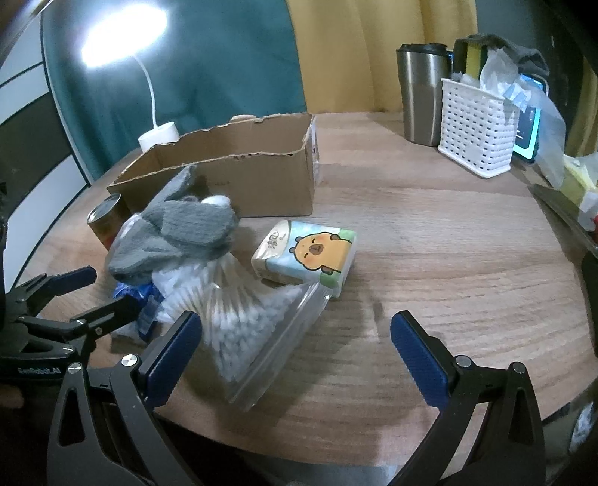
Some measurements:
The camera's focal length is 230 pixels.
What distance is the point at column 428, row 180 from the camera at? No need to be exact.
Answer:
In camera coordinates, the point at column 428, row 180 has a depth of 0.23 metres.
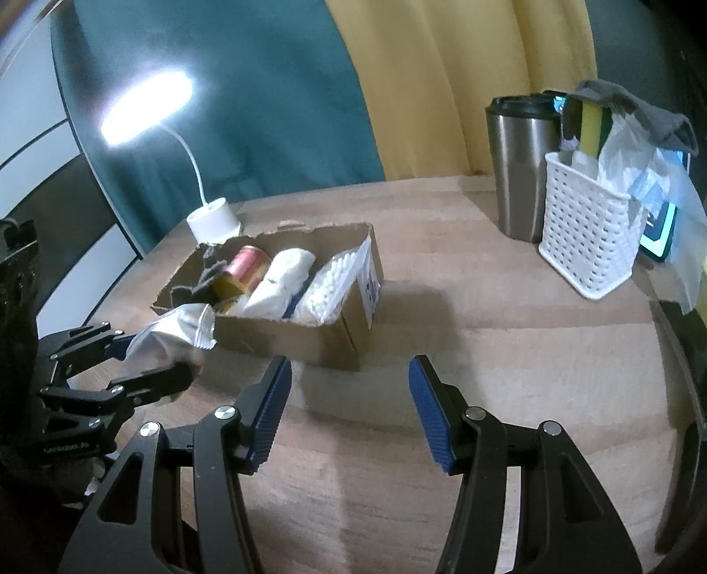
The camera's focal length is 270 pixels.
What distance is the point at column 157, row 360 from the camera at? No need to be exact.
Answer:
In camera coordinates, the point at column 157, row 360 has a depth of 0.13 metres.
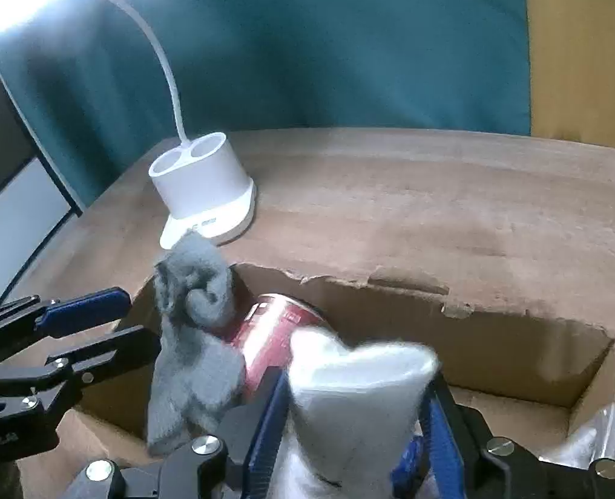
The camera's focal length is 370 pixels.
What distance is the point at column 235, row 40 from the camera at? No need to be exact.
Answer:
In camera coordinates, the point at column 235, row 40 has a depth of 0.41 metres.
